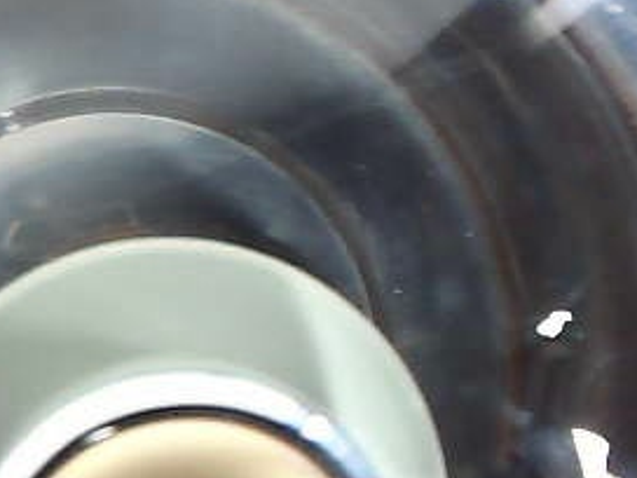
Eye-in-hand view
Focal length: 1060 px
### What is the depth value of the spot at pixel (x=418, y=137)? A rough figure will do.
23 centimetres

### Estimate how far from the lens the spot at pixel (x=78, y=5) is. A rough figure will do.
23 centimetres

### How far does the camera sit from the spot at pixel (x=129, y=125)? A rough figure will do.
25 centimetres

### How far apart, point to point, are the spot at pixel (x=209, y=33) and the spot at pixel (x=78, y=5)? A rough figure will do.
3 centimetres

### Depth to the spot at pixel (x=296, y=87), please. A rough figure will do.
24 centimetres

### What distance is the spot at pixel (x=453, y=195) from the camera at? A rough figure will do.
23 centimetres

